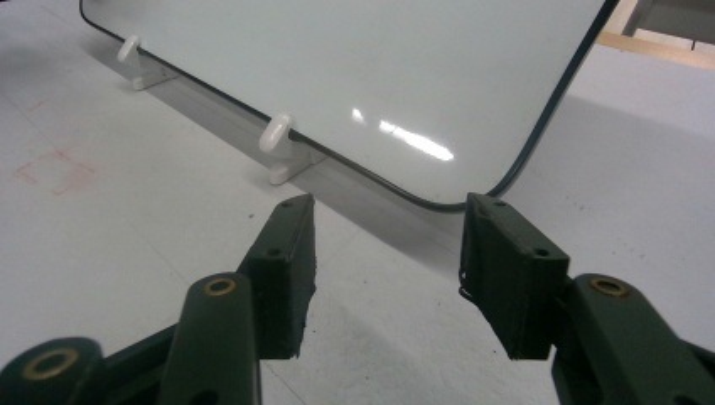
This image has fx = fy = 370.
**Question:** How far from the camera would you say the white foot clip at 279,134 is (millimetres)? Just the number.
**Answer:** 189

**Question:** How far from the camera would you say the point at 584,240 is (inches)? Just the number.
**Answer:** 7.1

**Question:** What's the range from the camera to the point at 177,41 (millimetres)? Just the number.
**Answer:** 252

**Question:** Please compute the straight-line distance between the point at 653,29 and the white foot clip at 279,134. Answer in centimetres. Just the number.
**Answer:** 172.9

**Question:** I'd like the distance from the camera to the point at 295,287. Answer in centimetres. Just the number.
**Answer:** 7.6

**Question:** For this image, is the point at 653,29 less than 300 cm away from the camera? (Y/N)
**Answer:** Y.

